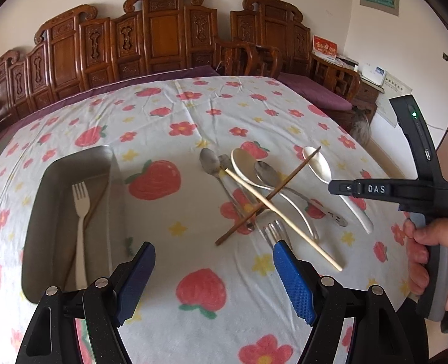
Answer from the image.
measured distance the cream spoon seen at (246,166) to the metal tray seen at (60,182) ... 289 millimeters
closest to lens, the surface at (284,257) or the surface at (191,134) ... the surface at (284,257)
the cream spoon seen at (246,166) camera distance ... 263 millimeters
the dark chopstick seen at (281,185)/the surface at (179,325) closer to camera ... the surface at (179,325)
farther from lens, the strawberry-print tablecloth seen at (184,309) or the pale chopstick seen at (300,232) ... the pale chopstick
